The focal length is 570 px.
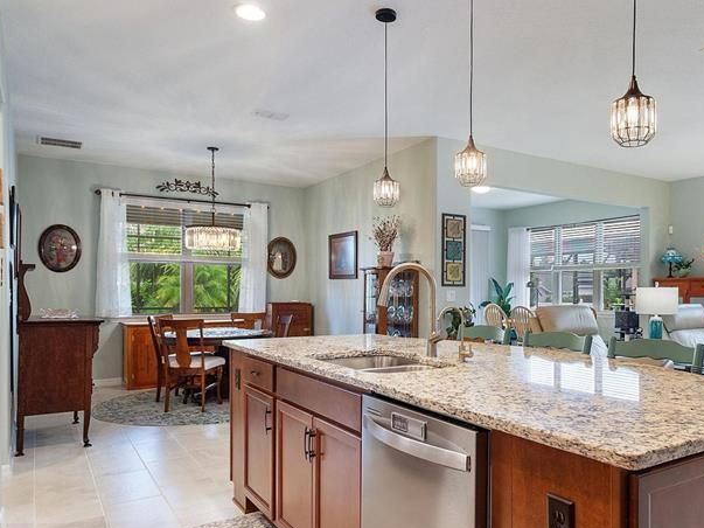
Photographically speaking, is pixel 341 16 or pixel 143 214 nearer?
pixel 341 16

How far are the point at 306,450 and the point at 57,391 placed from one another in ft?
9.47

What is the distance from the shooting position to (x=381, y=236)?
6167 mm

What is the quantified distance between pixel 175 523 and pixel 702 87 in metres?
4.46

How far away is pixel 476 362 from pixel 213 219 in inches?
235

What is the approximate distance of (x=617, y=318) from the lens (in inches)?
277

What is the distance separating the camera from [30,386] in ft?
14.3

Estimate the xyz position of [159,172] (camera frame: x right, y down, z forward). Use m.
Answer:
(-2.39, -1.15, 7.84)

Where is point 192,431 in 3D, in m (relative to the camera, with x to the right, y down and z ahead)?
(-1.27, 1.37, 4.86)

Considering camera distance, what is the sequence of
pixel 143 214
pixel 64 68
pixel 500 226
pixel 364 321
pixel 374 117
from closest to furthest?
pixel 64 68 → pixel 374 117 → pixel 364 321 → pixel 143 214 → pixel 500 226

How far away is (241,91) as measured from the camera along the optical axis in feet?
15.3

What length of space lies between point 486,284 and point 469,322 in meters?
6.23

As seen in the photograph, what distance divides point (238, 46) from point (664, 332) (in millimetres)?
5171

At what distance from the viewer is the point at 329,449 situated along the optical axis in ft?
6.90

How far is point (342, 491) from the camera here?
6.56 ft

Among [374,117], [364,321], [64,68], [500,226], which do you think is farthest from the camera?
[500,226]

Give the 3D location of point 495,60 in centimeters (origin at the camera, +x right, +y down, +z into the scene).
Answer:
(97, -135, 376)

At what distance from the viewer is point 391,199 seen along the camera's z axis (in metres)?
4.09

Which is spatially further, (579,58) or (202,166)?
(202,166)

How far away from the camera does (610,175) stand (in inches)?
274

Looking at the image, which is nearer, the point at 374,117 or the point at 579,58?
the point at 579,58

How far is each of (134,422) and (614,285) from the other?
6.63 meters

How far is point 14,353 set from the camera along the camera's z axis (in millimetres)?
4912
